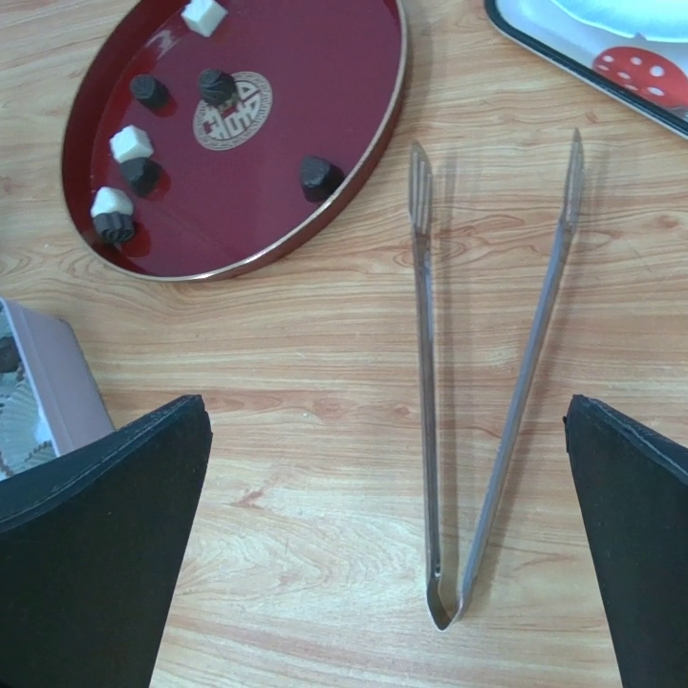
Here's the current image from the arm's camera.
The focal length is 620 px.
Q1. To open up the sideways distance to the dark round chocolate seen at <219, 89>, should the arm shift left or right as seen by the wrist camera?
[A] left
[B] right
A1. B

Q2. Suppose the dark round chocolate seen at <219, 89> is slid to the left in the camera's view while the gripper stays still. Relative to the gripper, is the dark round chocolate seen at <219, 89> moving away from it or toward it?
[A] away from it
[B] toward it
A2. A

